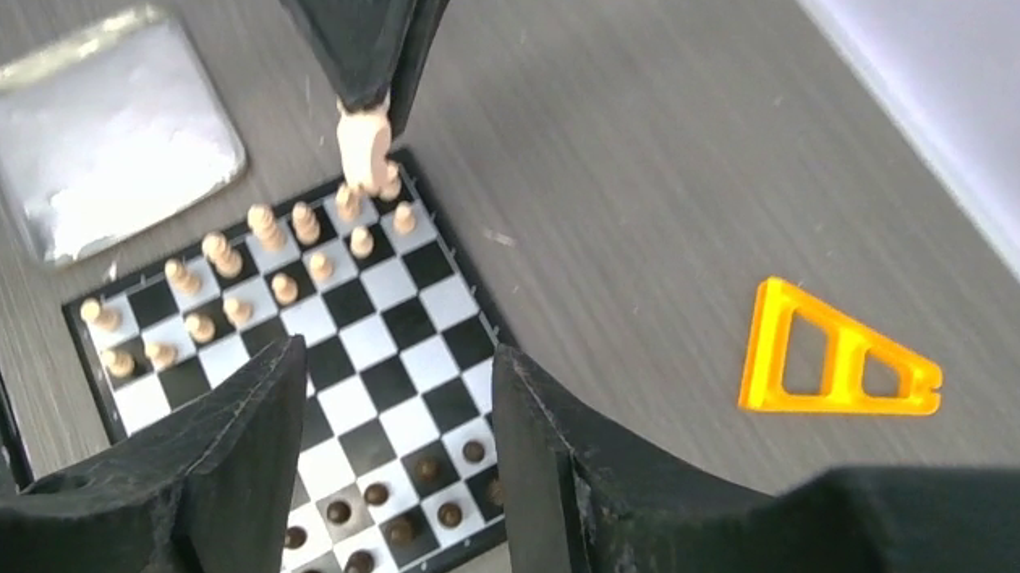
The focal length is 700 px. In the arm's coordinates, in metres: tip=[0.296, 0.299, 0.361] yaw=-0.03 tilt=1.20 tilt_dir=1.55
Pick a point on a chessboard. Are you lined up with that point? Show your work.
Chessboard: at (397, 499)
Going straight down, the gripper lands at: (403, 463)
Offset right in the picture ≈ -0.003 m
Offset up in the picture ≈ -0.023 m
Picture right, in the arm's axes = (cos(yaw), sin(yaw)) = (cos(-0.03), sin(-0.03)) = (1.000, -0.030)
Picture up, in the arm's axes = (-sin(yaw), cos(yaw)) = (0.030, 1.000)
Move = offset right * picture right + offset up * picture up = -0.003 * (1.000, -0.030) + (-0.023) * (0.030, 1.000) = (-0.004, -0.023) m
Goal = tip + move = (0.296, 0.299) + (-0.004, -0.023) = (0.292, 0.276) m
Length of the move = sqrt((-0.004)^2 + (-0.023)^2) = 0.023 m
Lined up (within 0.02 m)? 0.023 >= 0.02, so no
